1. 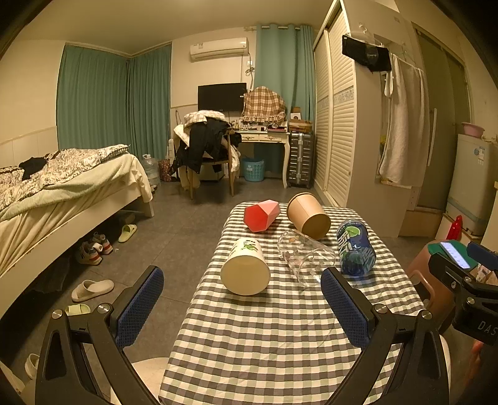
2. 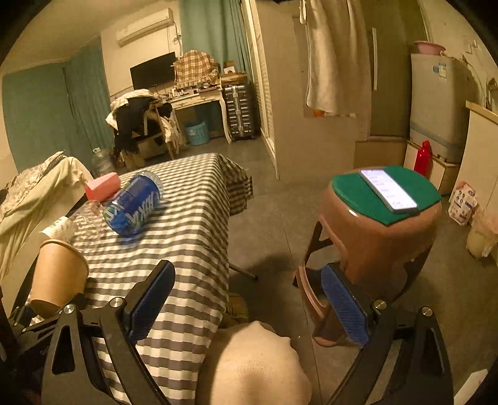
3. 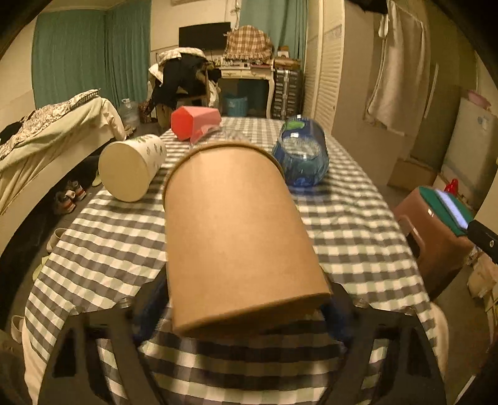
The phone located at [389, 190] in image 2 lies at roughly 0.32 meters from the camera.
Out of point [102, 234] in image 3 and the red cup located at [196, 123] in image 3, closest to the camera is point [102, 234] in image 3.
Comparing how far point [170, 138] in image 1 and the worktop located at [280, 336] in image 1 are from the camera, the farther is point [170, 138] in image 1.
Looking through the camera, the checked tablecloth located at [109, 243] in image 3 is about 0.15 meters away.
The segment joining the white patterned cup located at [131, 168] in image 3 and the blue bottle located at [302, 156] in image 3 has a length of 0.18 meters.
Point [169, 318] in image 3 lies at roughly 0.10 meters from the camera.
